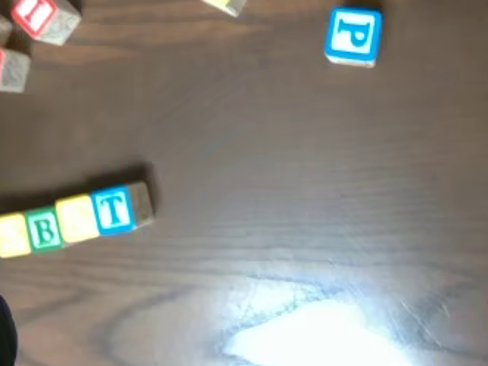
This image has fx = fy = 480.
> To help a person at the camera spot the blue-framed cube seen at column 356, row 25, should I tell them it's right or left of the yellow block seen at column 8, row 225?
right
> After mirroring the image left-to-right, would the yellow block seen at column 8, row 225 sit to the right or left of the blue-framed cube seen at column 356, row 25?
right
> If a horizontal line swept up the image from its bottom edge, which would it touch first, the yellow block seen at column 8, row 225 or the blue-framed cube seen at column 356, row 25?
the yellow block
